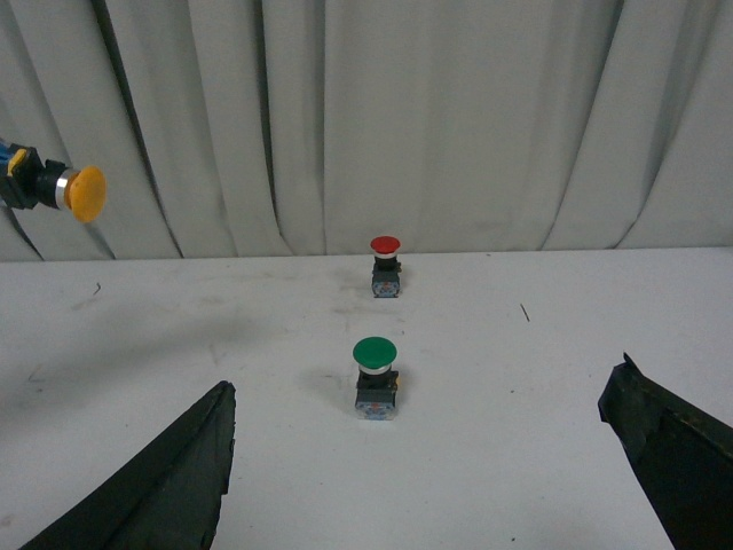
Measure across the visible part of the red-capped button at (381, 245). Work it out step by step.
Actual size ≈ 3.6 cm
Endpoints: (371, 245), (400, 245)
Size in pixels = 400 - 371 = 29 px
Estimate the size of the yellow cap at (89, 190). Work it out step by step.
Actual size ≈ 3.5 cm
Endpoints: (72, 212), (103, 174)
Size in pixels = √((103 - 72)² + (212 - 174)²) = 49 px
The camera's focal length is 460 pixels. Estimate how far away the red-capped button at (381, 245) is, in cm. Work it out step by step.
Distance from the camera = focal length × actual size / size in pixels = 460 × 3.6 / 29 = 57.1 cm
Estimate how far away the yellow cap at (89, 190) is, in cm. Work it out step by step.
Distance from the camera = focal length × actual size / size in pixels = 460 × 3.5 / 49 = 32.9 cm
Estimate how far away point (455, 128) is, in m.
0.586
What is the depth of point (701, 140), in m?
0.591
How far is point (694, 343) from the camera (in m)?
0.510
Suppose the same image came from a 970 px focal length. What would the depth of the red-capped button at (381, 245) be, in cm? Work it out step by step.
Distance from the camera = focal length × actual size / size in pixels = 970 × 3.6 / 29 = 120.4 cm
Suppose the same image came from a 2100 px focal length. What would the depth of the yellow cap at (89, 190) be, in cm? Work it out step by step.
Distance from the camera = focal length × actual size / size in pixels = 2100 × 3.5 / 49 = 150.0 cm
